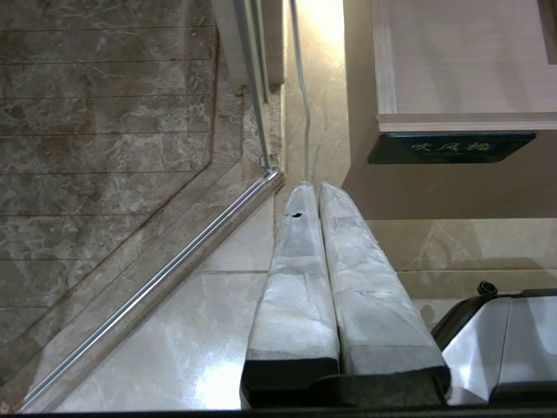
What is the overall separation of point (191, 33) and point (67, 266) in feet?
1.69

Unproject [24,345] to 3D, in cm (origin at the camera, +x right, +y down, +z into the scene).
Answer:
(-42.6, 22.8, 62.5)

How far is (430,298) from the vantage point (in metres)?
0.65

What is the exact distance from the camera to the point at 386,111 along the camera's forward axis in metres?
0.32

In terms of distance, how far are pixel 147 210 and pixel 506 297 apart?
566 millimetres

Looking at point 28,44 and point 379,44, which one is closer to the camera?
point 379,44

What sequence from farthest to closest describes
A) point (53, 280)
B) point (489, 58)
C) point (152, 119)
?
1. point (152, 119)
2. point (53, 280)
3. point (489, 58)

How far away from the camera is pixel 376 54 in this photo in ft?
1.10

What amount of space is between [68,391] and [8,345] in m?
0.13

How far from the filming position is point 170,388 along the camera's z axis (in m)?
0.61

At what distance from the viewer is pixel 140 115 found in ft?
2.41

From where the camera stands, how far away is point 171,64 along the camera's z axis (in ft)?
2.51

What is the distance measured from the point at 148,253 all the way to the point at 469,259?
562 mm

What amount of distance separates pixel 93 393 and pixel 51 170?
1.323 ft

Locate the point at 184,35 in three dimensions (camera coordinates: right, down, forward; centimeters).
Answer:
(-19.5, -35.8, 78.2)

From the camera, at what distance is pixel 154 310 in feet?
2.11

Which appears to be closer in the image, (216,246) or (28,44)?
(216,246)

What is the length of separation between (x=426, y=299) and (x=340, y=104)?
1.318 ft

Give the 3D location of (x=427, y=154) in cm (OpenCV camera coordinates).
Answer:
(10.1, -3.7, 25.5)

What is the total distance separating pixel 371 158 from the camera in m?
0.26

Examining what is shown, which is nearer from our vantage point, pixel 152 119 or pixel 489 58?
pixel 489 58

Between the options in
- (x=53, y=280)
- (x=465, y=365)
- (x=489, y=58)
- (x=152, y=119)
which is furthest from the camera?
(x=152, y=119)

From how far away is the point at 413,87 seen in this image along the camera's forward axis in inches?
18.11
